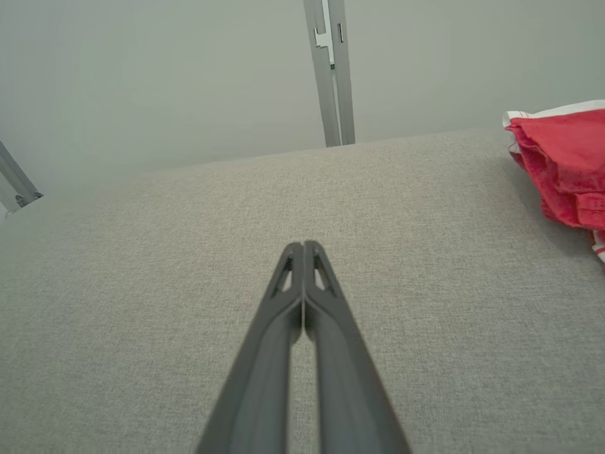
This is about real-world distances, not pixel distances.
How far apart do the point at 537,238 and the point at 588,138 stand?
87 mm

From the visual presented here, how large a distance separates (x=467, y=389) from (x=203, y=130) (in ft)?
2.59

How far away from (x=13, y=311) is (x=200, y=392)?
0.820ft

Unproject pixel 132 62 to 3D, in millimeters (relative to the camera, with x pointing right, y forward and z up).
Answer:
(-403, 713, 390)

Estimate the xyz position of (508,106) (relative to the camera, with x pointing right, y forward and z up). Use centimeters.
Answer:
(44.4, 67.0, 26.0)

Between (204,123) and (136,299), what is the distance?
61.5 centimetres

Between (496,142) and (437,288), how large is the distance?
0.26 metres

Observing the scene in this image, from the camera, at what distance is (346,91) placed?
70.7cm

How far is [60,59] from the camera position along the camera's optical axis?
2.373 ft

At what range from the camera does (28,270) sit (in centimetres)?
35.6

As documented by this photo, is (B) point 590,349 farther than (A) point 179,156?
No

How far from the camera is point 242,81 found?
0.71m

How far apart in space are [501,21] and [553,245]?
0.56m

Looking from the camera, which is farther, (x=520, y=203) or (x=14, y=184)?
(x=14, y=184)

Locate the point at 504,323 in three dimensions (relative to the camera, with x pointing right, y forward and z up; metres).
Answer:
(0.132, 0.205, -0.063)

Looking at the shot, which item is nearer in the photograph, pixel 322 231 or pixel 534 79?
pixel 322 231

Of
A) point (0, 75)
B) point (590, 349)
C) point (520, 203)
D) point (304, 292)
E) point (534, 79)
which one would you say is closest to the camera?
point (304, 292)

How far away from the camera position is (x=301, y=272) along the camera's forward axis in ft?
0.29

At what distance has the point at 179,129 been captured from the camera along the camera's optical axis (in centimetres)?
80.5

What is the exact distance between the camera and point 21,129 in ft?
2.83

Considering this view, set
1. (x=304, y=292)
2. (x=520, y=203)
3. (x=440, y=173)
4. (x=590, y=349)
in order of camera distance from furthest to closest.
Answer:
(x=440, y=173) → (x=520, y=203) → (x=590, y=349) → (x=304, y=292)

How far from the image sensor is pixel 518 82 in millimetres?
641

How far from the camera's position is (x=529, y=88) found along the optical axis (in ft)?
2.11
